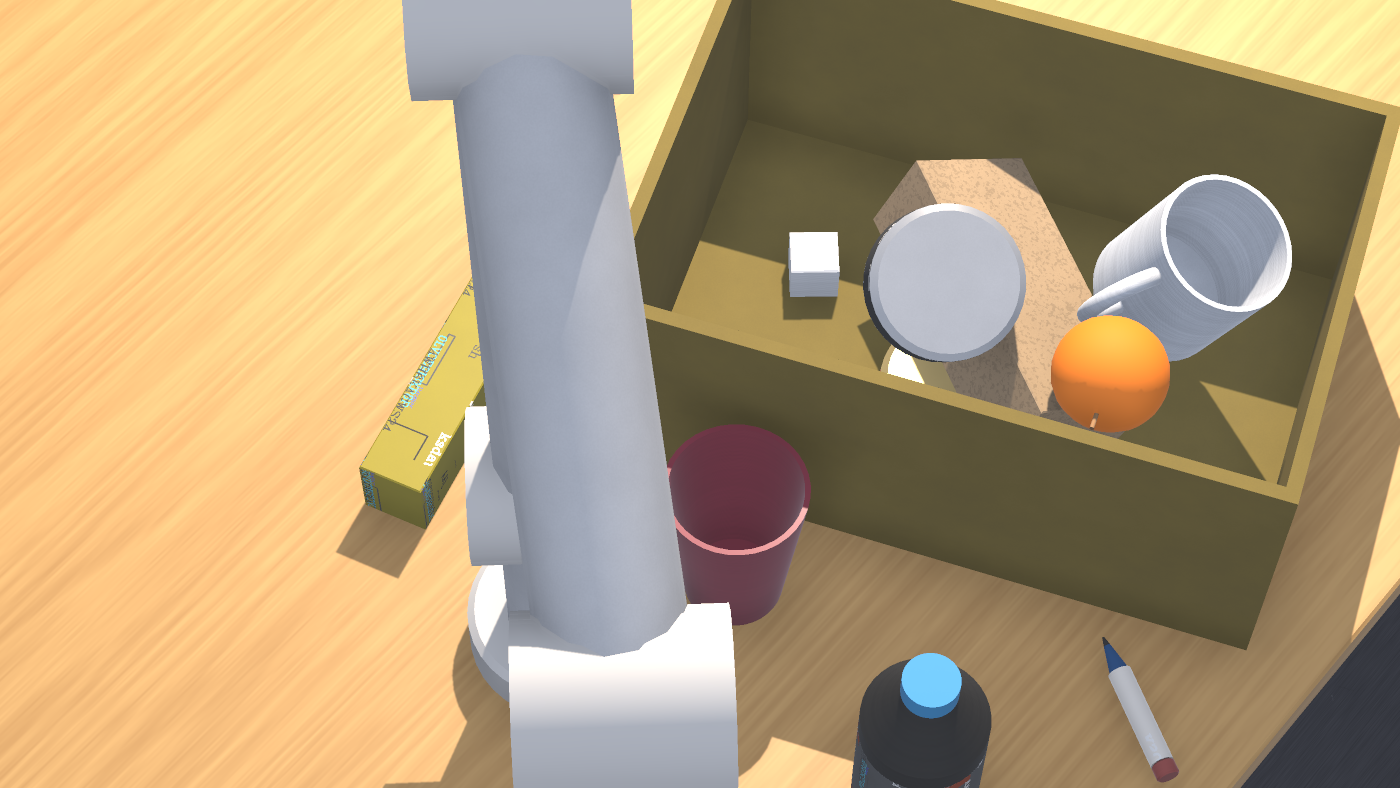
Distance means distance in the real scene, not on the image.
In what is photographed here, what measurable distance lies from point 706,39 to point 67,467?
0.440 meters

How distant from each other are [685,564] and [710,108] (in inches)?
10.61

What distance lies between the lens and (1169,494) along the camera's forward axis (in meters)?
1.631

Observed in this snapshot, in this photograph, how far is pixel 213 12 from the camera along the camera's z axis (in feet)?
6.444

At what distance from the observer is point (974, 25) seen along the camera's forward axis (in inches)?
69.74

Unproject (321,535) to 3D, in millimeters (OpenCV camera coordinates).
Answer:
(-214, 80, 1778)

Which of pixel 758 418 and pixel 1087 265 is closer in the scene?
pixel 758 418

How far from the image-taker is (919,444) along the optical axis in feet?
5.481

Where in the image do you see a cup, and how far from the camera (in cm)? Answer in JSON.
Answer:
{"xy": [737, 511], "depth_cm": 175.2}

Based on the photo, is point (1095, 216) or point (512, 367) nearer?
point (512, 367)

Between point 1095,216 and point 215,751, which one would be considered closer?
point 215,751

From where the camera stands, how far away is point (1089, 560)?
1.717m

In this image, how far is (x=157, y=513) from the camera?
1.785 m

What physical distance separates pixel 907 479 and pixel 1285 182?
0.294 meters

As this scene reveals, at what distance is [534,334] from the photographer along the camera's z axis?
1215mm

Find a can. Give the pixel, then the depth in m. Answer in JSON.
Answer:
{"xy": [944, 283], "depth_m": 1.685}

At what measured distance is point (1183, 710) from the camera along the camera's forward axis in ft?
5.663

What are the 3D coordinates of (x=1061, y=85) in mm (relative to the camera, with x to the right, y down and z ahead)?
(206, -176, 1792)

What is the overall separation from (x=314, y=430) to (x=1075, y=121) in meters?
0.473
